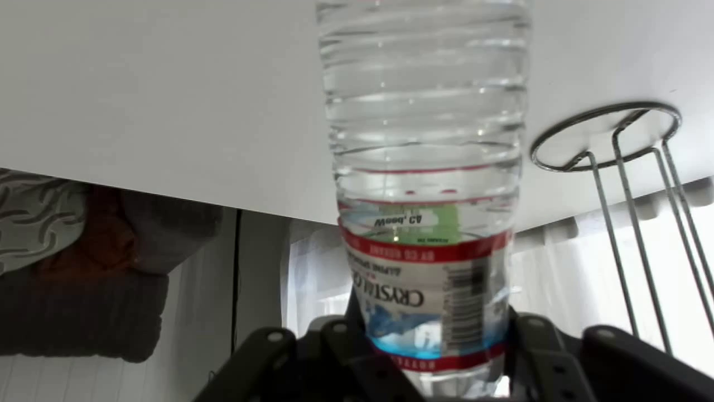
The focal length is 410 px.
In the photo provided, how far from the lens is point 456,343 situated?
11.4cm

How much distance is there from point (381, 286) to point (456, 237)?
0.025 metres

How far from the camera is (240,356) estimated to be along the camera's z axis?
8.9 centimetres

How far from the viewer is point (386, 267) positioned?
0.374 ft

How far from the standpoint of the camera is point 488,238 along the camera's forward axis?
0.112m

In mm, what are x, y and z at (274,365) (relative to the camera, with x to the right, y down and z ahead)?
(-20, 37, 93)

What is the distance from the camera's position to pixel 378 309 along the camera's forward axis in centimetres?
11.4

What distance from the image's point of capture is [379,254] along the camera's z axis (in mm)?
114

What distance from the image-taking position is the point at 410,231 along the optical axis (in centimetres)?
11.1

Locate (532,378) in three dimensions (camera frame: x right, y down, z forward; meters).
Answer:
(0.036, 0.037, 0.085)

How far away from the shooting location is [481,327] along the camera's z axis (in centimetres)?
11.4

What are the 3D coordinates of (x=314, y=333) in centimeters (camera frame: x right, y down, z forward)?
(-1.1, 3.2, 10.1)

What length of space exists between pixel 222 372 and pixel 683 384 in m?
0.103

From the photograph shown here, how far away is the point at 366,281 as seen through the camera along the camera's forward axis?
0.117 m
